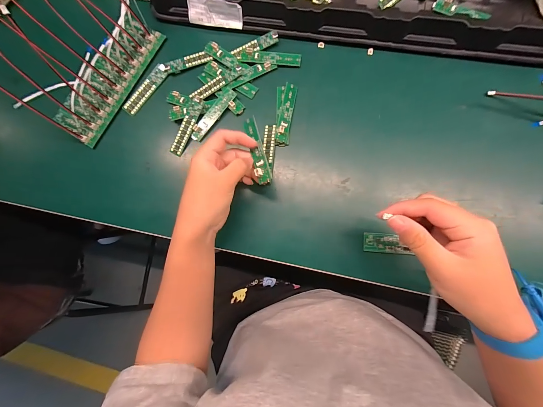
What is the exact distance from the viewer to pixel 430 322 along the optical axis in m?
0.244

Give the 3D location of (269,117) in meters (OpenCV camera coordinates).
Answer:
(-0.002, -0.119, 0.336)

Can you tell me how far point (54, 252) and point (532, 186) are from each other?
895 mm

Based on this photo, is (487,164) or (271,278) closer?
(487,164)

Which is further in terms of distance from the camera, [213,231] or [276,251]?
[276,251]

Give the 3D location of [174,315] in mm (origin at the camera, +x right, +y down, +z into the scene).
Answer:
(-108, 124, 270)

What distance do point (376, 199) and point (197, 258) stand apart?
0.749 ft

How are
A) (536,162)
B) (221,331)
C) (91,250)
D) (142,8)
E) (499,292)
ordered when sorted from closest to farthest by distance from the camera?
(499,292) → (536,162) → (142,8) → (221,331) → (91,250)

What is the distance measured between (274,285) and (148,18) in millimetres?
482

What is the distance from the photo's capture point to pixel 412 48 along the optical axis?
0.320 m

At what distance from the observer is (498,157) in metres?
0.305

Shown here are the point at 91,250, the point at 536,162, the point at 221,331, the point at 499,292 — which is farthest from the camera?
the point at 91,250

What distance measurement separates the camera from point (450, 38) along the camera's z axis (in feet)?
1.005

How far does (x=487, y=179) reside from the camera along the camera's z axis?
302 millimetres

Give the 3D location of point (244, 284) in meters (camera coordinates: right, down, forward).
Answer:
(-0.050, 0.151, 0.456)

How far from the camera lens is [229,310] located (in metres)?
0.448

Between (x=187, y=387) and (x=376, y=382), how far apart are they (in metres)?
0.187

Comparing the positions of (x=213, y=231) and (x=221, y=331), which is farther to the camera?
(x=221, y=331)

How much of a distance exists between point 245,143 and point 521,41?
35.6cm

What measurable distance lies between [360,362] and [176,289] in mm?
207

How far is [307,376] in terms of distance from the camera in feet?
0.736

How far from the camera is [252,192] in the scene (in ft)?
1.065

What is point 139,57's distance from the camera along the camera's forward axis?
36.0 centimetres
